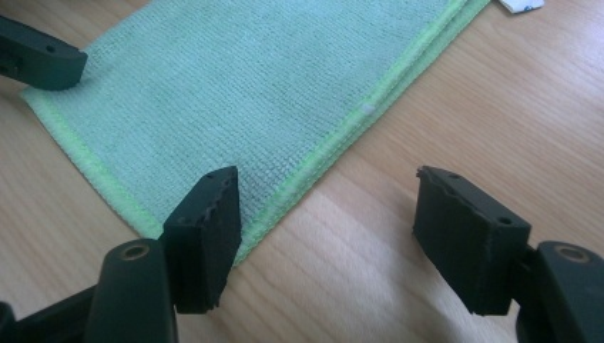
Q1. Which is further off, the point at [368, 176] or the point at [521, 260]?
A1. The point at [368, 176].

Q2. From where this photo was taken, how far away is the cloth @ [235, 92]?
A2. Looks like 0.119 m.

Q3. Distance from camera to the point at [330, 327]: does it exceed 0.04 m? Write 1 for yes and 0 for no.
A3. 1

